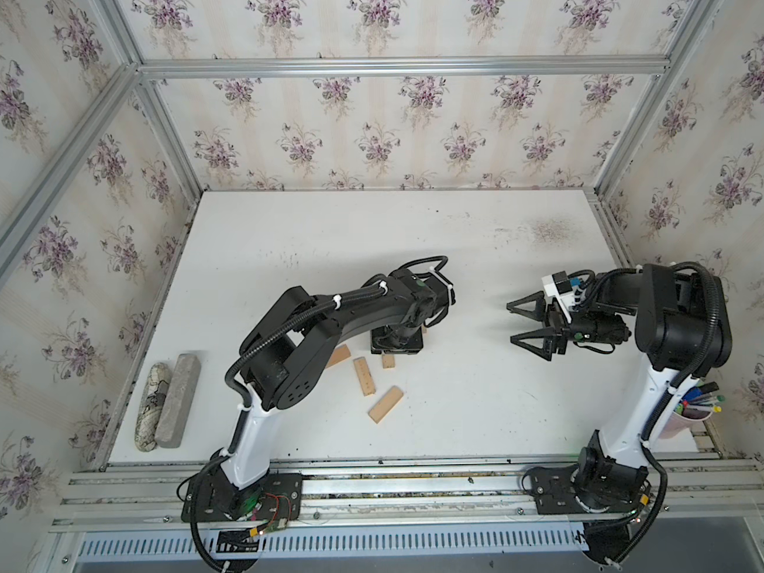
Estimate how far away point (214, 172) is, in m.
1.216
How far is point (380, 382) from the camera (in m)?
0.882
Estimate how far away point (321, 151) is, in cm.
117.0
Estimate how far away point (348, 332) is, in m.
0.552
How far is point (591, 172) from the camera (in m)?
1.250
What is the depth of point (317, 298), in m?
0.553
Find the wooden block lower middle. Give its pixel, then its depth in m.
(366, 383), 0.865 m
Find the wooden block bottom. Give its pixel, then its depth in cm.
(380, 409), 83.9 cm
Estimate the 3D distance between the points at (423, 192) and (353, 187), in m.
0.209
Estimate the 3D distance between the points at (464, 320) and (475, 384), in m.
0.142
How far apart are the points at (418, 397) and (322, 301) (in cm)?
42.3
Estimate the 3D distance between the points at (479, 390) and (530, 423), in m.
0.110
